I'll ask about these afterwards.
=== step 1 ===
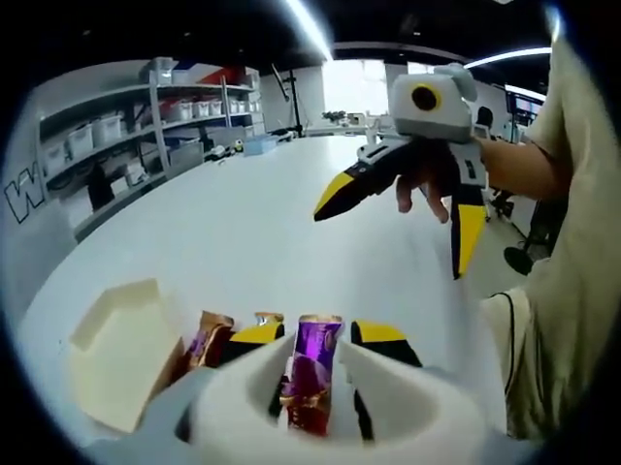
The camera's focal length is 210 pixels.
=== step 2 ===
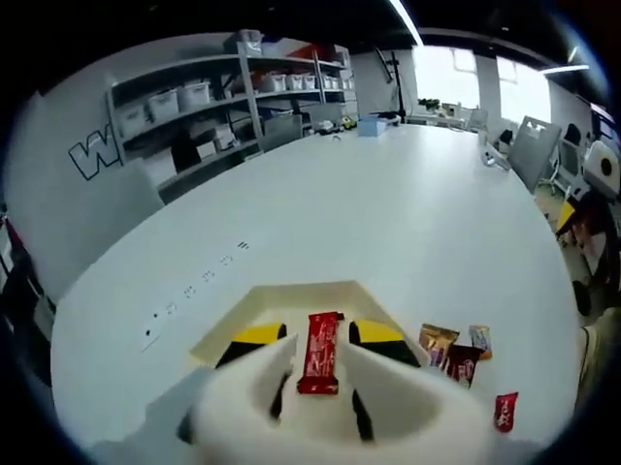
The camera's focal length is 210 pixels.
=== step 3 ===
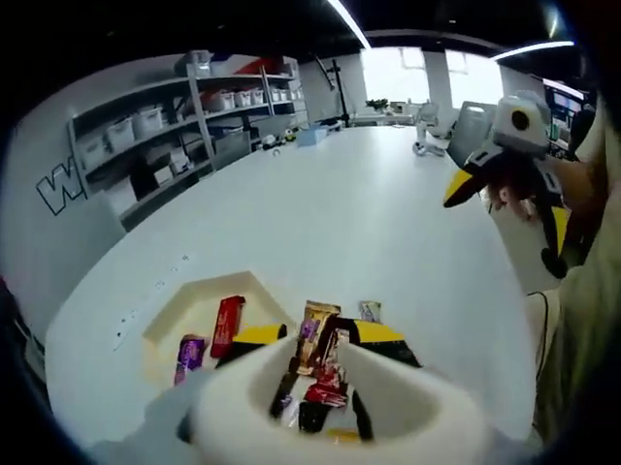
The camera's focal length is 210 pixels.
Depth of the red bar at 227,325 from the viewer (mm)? 205
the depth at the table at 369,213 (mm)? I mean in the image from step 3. 386
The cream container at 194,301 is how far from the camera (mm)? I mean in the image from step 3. 254
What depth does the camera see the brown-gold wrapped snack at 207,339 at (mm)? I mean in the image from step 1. 147
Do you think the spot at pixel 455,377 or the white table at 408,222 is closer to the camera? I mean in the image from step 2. spot at pixel 455,377
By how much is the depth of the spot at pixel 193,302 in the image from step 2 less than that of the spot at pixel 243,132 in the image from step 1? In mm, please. 2358
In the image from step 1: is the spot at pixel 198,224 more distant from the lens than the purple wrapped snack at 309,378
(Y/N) Y
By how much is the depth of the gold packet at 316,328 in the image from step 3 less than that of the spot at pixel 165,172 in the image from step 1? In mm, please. 1565
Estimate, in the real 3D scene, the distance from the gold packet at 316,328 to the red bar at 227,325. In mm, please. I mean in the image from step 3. 104
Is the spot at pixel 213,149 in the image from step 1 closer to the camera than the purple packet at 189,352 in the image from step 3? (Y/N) N
